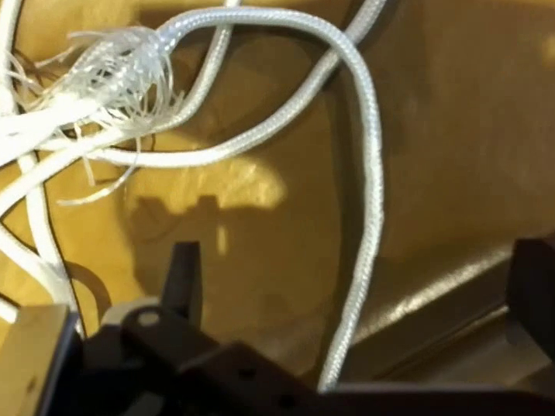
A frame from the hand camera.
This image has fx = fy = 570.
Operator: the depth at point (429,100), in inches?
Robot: 8.4in
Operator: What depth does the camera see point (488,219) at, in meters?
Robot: 0.219m
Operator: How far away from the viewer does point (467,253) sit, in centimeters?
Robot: 22.0cm
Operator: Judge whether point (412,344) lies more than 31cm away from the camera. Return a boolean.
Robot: False
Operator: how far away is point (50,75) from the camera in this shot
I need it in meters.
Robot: 0.206m
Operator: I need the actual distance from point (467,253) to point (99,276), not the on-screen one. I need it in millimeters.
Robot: 142mm
